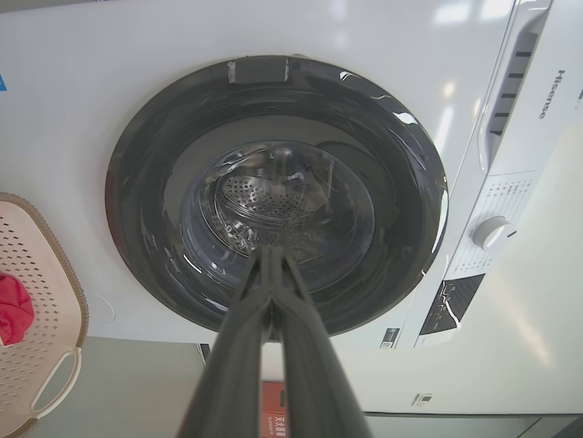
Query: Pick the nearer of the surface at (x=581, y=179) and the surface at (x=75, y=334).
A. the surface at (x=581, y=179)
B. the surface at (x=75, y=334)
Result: B. the surface at (x=75, y=334)
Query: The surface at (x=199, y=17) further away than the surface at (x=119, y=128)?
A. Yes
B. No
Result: B. No
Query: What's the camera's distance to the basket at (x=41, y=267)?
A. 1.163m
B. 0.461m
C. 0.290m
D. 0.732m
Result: B. 0.461m
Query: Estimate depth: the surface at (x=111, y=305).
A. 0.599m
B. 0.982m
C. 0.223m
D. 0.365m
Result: A. 0.599m
